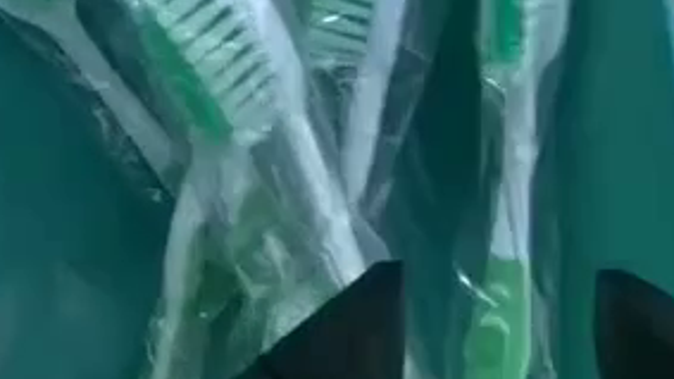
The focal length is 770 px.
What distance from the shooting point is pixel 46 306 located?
6.30 inches

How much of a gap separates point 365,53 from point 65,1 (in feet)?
0.182

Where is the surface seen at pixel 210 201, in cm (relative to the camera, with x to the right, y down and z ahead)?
(-2.3, 0.2, 14.8)

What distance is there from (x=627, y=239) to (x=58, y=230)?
107 millimetres

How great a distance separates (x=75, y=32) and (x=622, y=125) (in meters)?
0.095

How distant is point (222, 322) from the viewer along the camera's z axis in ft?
0.519

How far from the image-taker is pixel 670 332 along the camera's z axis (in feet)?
0.260

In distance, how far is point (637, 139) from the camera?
4.62 inches

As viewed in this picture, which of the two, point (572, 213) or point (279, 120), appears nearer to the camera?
point (279, 120)

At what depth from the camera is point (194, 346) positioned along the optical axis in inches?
6.29

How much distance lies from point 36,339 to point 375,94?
8.9 cm

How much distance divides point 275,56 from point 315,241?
3.3 cm

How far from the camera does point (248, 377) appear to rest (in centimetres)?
7.5

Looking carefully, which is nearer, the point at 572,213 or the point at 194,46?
the point at 194,46

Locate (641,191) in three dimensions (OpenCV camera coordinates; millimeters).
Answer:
(50, 0, 121)

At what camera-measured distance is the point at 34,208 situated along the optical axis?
0.510 ft

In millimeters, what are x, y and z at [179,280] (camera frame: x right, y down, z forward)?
(-30, 18, 157)

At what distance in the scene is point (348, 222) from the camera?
0.123 meters

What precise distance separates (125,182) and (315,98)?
0.198ft

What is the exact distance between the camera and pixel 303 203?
4.77 inches
